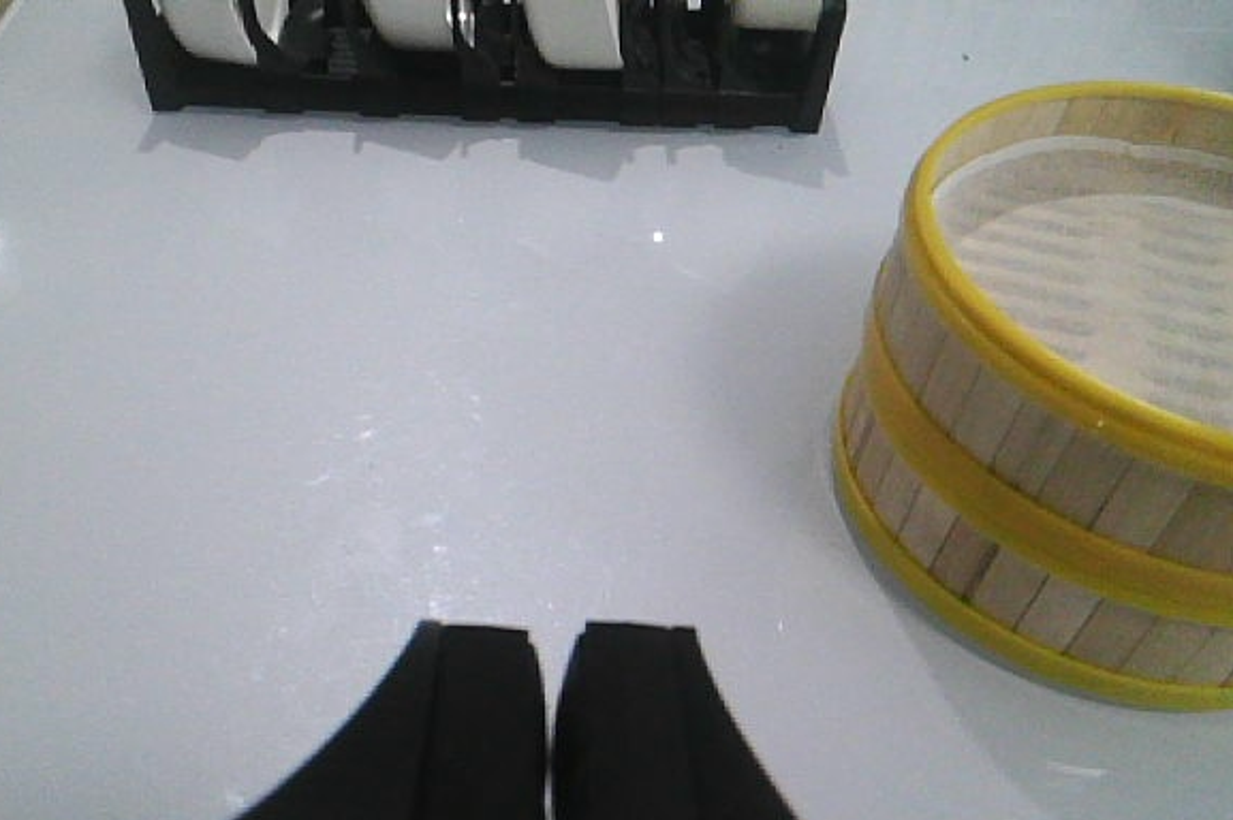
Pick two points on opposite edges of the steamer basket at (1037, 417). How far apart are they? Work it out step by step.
True size ≈ 23.2 cm
Edge pixels: (1035, 90), (1035, 673)
Size in pixels = 673 - 90 = 583 px
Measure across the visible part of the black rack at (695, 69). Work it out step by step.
True size ≈ 39.8 cm
Edge pixels: (142, 66), (832, 66)
Size in pixels = 832 - 142 = 690 px
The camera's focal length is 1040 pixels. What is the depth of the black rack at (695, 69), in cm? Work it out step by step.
Distance from the camera = focal length * true size / size in pixels = 1040 * 39.8 / 690 = 60.0 cm
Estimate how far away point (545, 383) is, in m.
0.487
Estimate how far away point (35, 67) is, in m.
0.657
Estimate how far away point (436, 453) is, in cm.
45.4
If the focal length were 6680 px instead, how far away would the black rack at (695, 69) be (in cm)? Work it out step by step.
Distance from the camera = focal length * true size / size in pixels = 6680 * 39.8 / 690 = 385.3 cm
